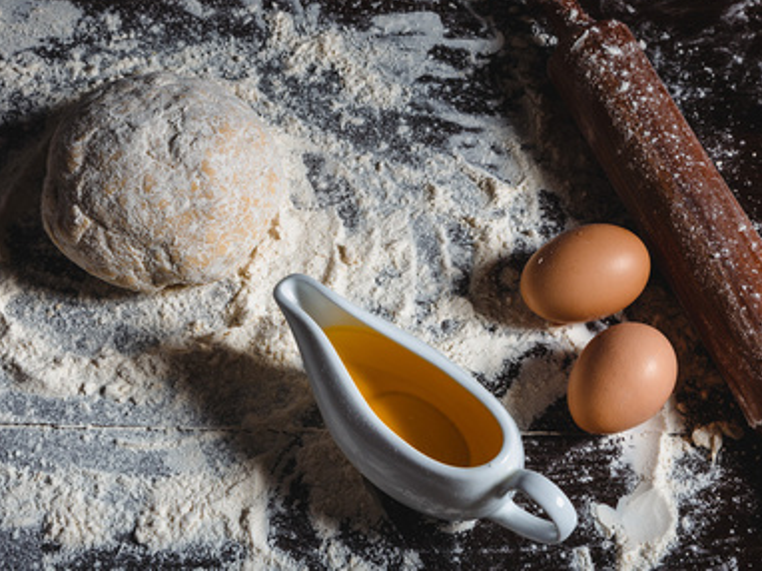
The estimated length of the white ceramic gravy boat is 15.9 cm.
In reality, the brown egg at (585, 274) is 4.1 cm wide.
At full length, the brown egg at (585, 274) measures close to 5.9 cm.
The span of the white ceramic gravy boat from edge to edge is 6.0 cm.
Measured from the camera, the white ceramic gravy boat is 55.8 cm away.
